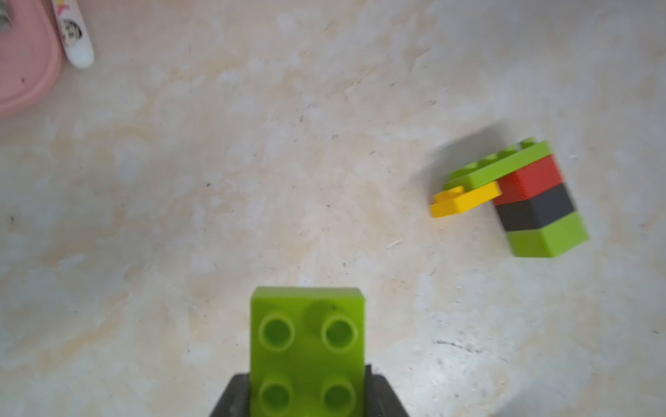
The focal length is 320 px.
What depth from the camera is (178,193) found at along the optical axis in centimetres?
19.5

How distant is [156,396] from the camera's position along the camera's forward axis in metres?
0.180

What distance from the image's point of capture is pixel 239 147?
20.7 cm

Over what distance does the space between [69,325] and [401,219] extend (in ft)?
0.708

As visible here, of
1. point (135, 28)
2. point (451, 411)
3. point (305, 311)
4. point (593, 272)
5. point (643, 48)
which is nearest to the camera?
point (305, 311)

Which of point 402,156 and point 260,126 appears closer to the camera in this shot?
point 260,126

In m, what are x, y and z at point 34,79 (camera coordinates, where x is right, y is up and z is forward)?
(-0.179, 0.072, 0.172)

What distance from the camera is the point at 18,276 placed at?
168 mm

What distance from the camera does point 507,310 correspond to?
0.242 m

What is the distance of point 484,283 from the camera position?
24.0 centimetres

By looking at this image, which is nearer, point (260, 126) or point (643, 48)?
point (260, 126)

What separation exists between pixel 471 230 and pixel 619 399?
0.156m

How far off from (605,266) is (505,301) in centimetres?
9.0

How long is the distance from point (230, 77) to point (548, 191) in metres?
0.219

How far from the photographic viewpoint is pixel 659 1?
0.308 metres

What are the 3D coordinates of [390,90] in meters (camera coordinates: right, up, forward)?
(0.041, 0.080, 0.238)

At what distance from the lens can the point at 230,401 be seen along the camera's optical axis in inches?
3.04

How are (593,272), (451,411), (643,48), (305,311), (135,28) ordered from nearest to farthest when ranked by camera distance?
(305,311) < (135,28) < (451,411) < (593,272) < (643,48)

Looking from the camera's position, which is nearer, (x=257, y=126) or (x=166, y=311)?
(x=166, y=311)

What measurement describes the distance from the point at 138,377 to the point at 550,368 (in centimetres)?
27.4

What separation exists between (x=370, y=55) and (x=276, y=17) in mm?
72

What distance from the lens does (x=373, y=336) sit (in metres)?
0.217

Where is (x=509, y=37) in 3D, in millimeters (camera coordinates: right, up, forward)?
(138, 127, 268)
